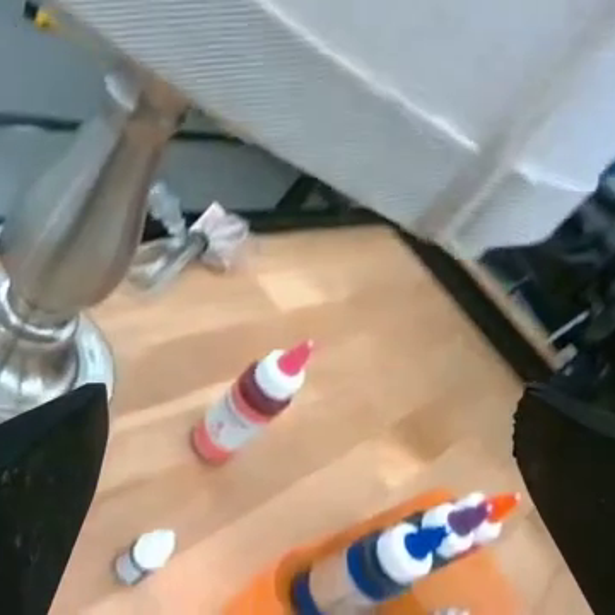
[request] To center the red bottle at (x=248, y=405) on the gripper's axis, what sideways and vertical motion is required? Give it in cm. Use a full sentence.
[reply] The gripper should go 0.6 centimetres to the left and 11.6 centimetres down.
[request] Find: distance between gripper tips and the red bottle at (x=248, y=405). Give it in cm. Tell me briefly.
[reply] 23.9 centimetres, roughly.
